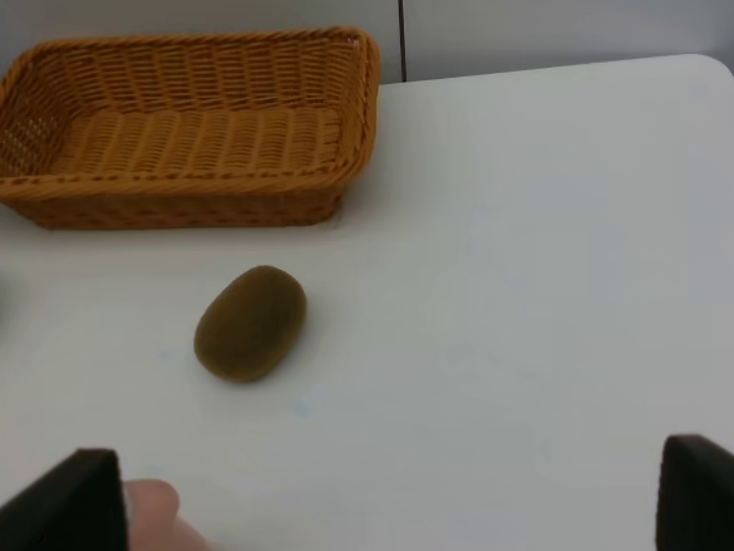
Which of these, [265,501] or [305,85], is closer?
[265,501]

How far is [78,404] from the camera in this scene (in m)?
0.465

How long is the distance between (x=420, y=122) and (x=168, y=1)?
0.768ft

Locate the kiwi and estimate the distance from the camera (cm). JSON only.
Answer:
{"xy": [251, 325], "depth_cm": 45.5}

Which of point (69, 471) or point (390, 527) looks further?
point (390, 527)

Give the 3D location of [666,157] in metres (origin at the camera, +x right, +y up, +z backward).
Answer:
(0.224, 0.088, -0.577)

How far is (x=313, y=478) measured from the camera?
0.418 meters

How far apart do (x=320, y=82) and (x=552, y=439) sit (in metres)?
0.366

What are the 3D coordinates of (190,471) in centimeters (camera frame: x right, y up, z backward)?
(-9.8, -10.9, -42.7)

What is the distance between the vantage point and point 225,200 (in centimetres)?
53.0

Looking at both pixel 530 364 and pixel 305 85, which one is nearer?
pixel 530 364

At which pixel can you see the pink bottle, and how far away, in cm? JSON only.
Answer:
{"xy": [167, 540], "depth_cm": 34.6}

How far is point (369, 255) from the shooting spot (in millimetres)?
532

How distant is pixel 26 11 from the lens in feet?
2.154

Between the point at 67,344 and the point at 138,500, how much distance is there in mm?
204

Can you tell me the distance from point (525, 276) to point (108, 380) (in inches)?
10.79

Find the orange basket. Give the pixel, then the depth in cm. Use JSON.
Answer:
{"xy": [180, 122], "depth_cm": 66.7}

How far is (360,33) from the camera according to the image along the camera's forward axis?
61.0cm

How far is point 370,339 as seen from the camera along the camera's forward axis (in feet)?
1.576

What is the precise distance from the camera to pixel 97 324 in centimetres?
50.9
